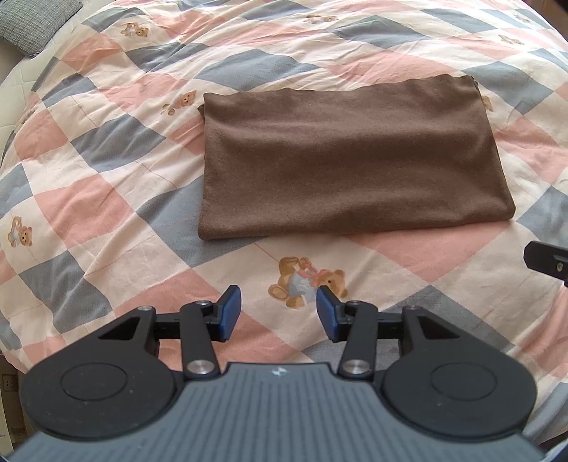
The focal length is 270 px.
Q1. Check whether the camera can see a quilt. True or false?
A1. True

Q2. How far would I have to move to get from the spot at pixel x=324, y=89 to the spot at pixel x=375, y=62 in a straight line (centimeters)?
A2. I get 11.9 cm.

